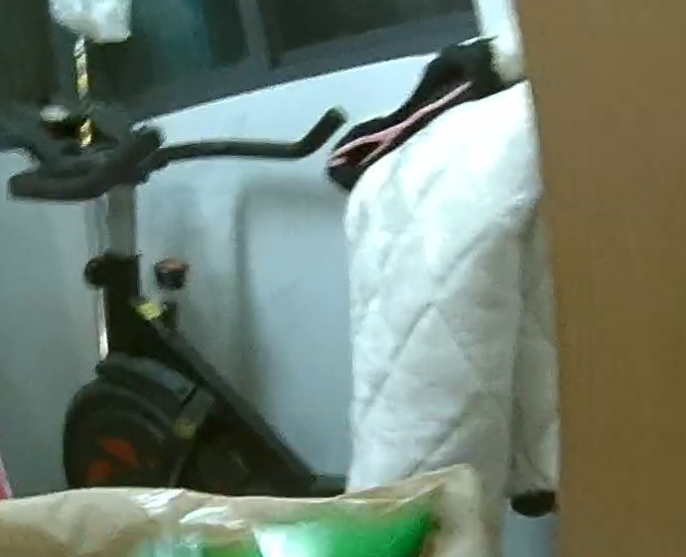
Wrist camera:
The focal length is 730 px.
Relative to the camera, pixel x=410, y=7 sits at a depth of 1.32 meters.
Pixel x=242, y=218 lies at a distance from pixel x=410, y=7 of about 0.51 meters.
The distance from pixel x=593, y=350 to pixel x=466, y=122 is 0.32 meters.
